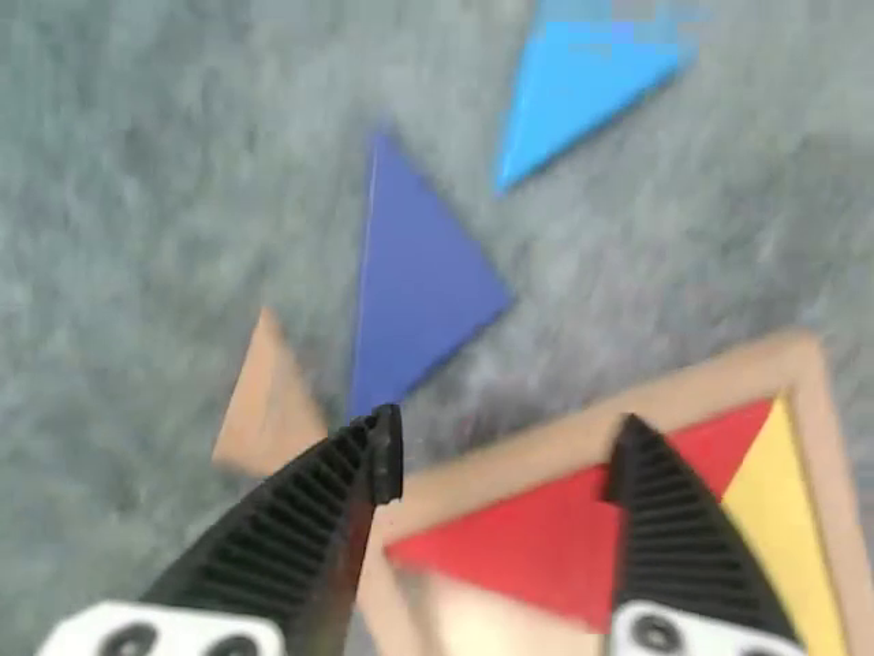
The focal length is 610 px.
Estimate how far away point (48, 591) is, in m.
0.149
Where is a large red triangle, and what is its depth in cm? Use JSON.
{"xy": [538, 547], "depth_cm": 14.7}
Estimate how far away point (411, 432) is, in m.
0.146
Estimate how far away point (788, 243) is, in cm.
14.2
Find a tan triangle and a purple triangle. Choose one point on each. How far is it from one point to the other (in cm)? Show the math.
Tan triangle: at (275, 422), depth ≈ 14.3 cm
Purple triangle: at (432, 290), depth ≈ 13.6 cm
Difference in the image plane ≈ 4.7 cm
Depth difference = 14.3 − 13.6 = 0.7 cm
Distance = √(difference in the image plane² + depth difference²) = √(4.7² + 0.7²) = 4.8 cm
